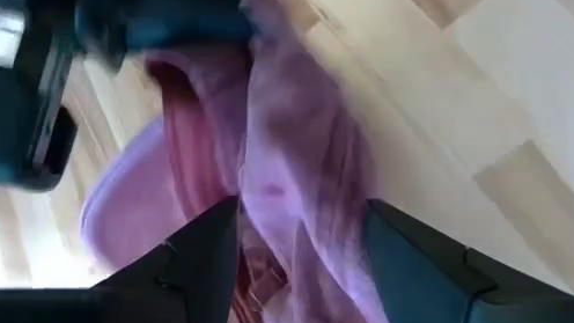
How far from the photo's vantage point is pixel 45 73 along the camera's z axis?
135 mm

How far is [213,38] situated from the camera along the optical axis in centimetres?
17.0

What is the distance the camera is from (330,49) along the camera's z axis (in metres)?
0.238

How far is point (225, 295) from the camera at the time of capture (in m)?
0.088

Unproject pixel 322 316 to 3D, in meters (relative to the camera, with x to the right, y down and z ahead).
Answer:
(0.015, 0.067, 0.164)

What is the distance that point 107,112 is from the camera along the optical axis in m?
0.314

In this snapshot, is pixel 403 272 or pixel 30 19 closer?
pixel 403 272

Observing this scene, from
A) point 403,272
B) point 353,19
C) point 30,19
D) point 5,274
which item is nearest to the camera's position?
point 403,272

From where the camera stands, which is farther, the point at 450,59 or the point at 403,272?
the point at 450,59

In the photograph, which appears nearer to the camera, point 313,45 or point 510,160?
point 510,160

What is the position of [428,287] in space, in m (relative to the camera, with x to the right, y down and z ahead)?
(0.027, 0.024, 0.073)

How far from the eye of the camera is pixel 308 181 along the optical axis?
15.1cm

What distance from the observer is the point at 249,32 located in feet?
0.564

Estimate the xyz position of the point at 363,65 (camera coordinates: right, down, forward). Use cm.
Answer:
(4.6, -5.8, 22.7)

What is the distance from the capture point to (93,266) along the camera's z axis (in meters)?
0.290

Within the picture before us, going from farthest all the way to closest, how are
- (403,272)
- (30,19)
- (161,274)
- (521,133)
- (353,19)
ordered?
(353,19) → (521,133) → (30,19) → (403,272) → (161,274)

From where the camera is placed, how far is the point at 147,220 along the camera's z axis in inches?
9.11

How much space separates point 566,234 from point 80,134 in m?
0.349

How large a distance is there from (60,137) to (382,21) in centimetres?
18.6

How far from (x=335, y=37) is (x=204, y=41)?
0.330 feet

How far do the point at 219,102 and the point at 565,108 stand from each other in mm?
166

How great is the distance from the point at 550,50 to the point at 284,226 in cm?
15.9
